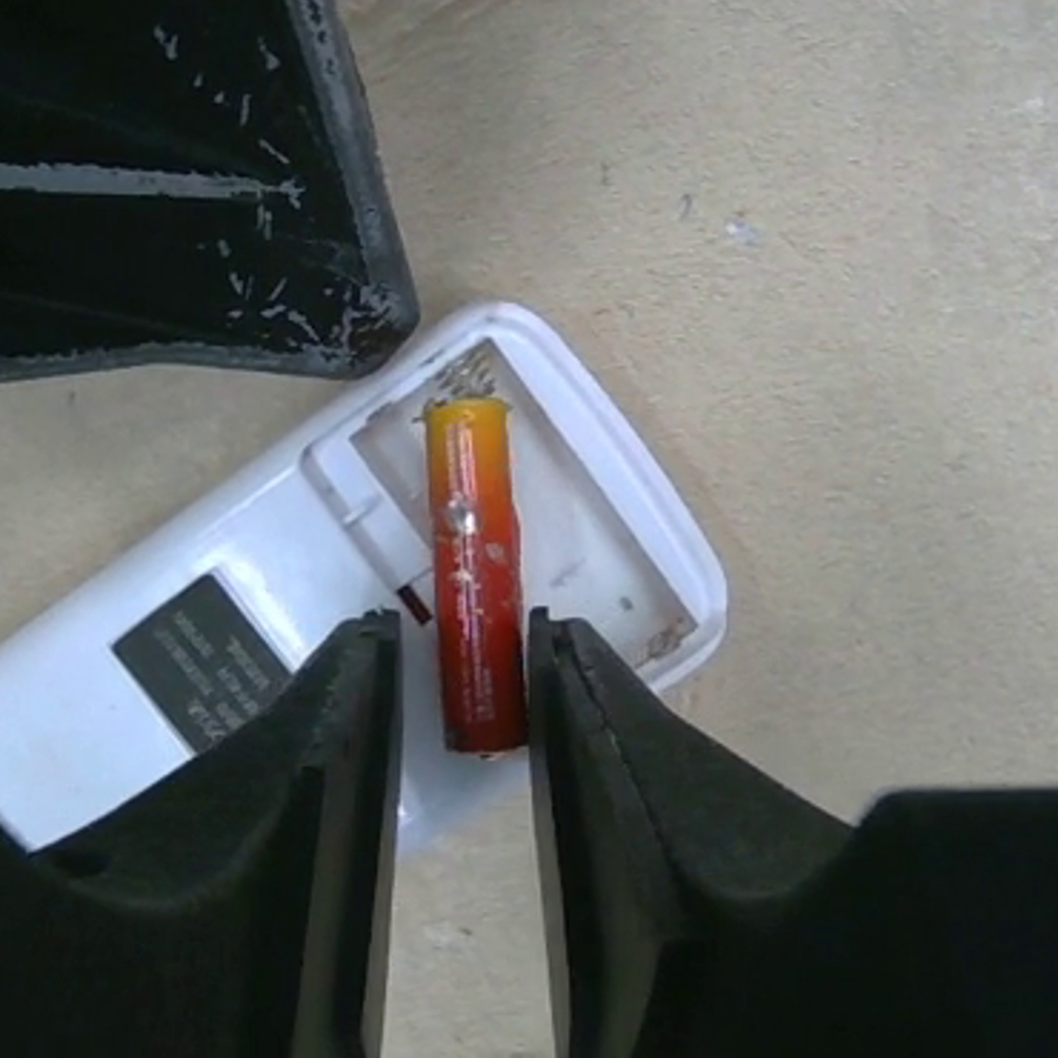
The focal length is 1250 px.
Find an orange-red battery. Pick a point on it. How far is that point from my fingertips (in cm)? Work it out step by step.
Where the fingertips would meet: pixel (467, 609), depth ≈ 14.8 cm
Orange-red battery: pixel (473, 507), depth ≈ 14.8 cm
Ahead = object depth − fingertip depth = 14.8 − 14.8 = 0.0 cm
Right of the fingertips ≈ 0.1 cm
Down from the fingertips ≈ -1.2 cm
Distance = √(ahead² + right² + down²) = √(0.0² + 0.1² + (-1.2)²) = 1.2 cm
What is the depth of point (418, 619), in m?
0.155
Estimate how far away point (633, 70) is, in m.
0.159
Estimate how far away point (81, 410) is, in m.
0.172
